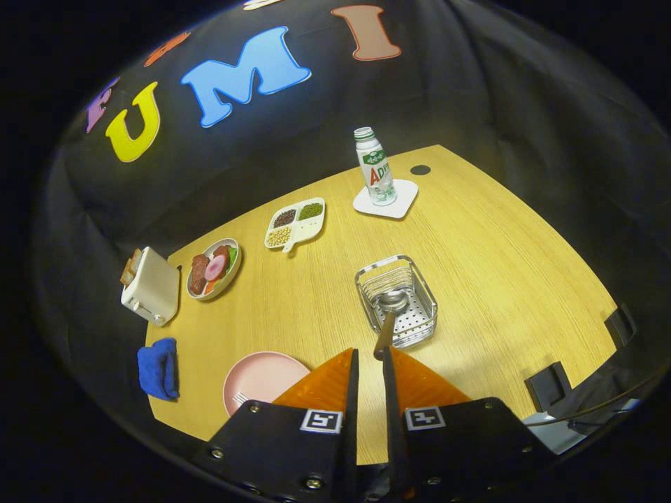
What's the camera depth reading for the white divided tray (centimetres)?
Approximately 54.8 centimetres.

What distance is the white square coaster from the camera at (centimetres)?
Approximately 48.2 centimetres.

